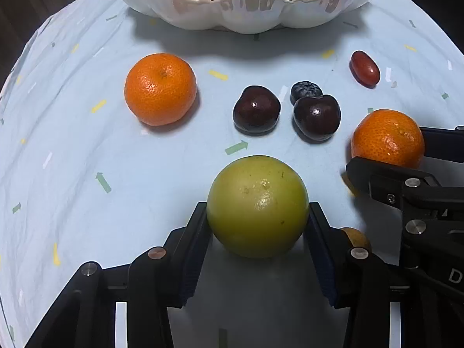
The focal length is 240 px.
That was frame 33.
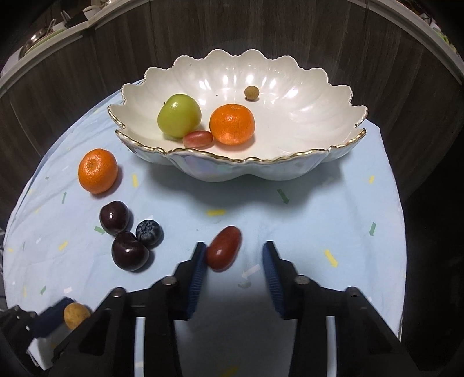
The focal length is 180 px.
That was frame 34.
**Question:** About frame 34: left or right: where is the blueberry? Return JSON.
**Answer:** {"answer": "left"}

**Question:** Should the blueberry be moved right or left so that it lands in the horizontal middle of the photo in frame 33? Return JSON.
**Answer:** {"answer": "left"}

